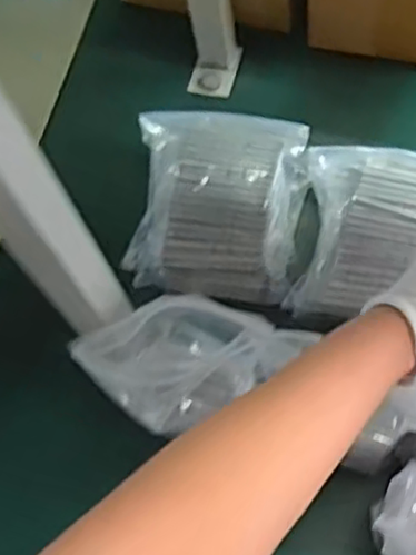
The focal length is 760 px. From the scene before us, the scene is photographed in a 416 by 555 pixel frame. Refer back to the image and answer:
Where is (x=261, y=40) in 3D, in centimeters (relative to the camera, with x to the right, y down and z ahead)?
(5.5, -23.1, 76.0)

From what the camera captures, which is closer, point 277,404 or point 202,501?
point 202,501

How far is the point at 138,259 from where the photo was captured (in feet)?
2.08

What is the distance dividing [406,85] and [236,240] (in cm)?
27.2

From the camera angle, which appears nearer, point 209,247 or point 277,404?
point 277,404

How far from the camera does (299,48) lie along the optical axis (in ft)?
2.50

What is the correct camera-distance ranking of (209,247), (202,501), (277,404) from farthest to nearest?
(209,247) → (277,404) → (202,501)

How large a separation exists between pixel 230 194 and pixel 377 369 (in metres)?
0.28

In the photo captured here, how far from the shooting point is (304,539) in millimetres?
561

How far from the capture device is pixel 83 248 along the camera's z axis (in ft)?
1.51

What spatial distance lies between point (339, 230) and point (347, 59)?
0.755 feet

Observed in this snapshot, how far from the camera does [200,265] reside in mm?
620

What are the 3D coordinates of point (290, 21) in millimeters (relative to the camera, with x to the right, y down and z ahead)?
(81, -242, 734)

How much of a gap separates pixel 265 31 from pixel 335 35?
81 millimetres

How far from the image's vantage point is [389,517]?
1.417 feet

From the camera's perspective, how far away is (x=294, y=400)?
355 mm

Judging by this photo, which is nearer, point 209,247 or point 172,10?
point 209,247

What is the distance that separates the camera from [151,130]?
66.7cm

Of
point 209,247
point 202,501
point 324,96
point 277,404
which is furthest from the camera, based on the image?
point 324,96

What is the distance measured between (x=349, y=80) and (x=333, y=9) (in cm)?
8.6

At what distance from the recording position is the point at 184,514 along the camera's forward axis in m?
0.32

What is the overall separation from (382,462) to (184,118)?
338mm

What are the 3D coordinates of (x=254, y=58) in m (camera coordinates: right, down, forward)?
(0.047, -0.212, 0.754)
